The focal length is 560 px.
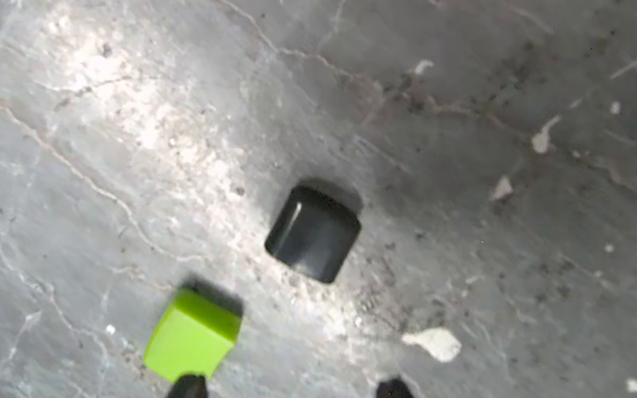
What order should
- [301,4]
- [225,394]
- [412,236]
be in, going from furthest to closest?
[225,394] > [412,236] > [301,4]

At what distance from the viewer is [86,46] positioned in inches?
4.51

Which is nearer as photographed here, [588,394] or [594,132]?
[594,132]

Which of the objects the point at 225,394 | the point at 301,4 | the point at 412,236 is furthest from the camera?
the point at 225,394

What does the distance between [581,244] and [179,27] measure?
0.10 m

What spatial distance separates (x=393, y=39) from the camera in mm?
110

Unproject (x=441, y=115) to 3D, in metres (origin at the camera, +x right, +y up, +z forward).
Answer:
(0.025, 0.017, 0.116)

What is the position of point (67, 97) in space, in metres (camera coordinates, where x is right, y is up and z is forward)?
(-0.056, 0.021, 0.120)

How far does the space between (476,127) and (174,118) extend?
2.53 inches

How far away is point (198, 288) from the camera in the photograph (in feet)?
0.45

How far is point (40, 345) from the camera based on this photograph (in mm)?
149

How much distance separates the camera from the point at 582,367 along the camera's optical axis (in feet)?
0.46

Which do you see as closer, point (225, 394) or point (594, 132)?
point (594, 132)

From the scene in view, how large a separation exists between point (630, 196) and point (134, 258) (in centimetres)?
11.1

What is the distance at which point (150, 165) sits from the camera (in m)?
0.12

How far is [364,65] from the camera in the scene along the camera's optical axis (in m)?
0.11

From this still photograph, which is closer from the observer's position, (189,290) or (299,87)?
(299,87)

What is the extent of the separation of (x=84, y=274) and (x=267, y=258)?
0.04 meters

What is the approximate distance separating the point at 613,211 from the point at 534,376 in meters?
0.04

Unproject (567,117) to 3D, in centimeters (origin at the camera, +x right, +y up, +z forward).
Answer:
(5.0, 1.6, 11.4)

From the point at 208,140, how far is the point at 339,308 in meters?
0.05

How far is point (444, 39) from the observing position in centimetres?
10.9

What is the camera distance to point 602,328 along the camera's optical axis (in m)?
0.14
